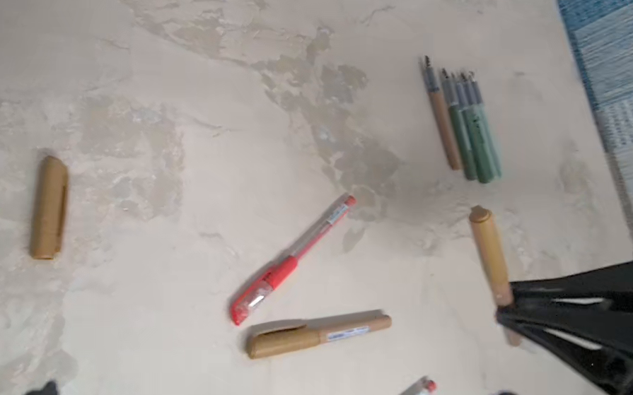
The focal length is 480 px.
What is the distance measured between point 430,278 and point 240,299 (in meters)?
0.206

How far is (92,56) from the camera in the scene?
1.032 ft

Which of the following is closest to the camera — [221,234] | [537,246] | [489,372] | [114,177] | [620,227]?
[114,177]

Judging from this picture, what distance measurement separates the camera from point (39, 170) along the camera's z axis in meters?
0.283

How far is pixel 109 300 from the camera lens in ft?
0.968

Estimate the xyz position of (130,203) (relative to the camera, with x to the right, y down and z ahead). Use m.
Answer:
(-0.128, 0.003, 0.313)

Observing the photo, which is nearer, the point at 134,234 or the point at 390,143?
the point at 134,234

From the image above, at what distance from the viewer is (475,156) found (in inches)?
21.62

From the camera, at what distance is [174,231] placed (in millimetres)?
329

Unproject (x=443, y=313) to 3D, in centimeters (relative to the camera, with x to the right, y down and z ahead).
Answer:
(11.5, 9.9, 47.3)

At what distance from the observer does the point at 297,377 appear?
0.365 metres

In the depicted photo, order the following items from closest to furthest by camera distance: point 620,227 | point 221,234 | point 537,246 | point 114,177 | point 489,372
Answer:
point 114,177 → point 221,234 → point 489,372 → point 537,246 → point 620,227

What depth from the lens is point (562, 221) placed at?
64.4cm

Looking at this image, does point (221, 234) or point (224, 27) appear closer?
point (221, 234)

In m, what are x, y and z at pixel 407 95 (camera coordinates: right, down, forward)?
(0.093, -0.105, 0.514)

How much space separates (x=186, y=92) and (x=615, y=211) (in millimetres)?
659

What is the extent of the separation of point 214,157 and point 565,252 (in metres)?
0.478

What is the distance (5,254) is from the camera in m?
0.265

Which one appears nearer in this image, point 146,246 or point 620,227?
point 146,246

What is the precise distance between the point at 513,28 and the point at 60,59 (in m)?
0.609

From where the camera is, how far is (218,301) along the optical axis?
1.109 ft

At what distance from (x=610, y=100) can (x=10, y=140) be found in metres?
0.853

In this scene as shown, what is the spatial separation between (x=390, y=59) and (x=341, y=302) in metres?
0.250
